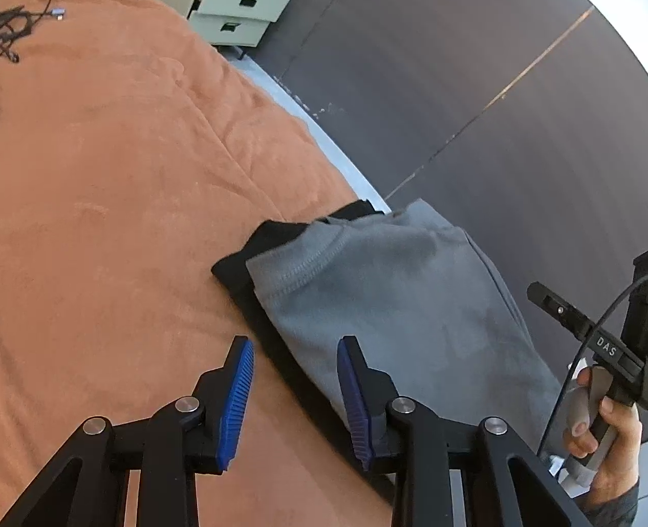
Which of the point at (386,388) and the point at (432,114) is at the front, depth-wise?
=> The point at (386,388).
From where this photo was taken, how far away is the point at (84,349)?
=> 0.15 m.
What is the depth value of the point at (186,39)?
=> 0.34 m.
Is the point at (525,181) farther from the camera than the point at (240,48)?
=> No.
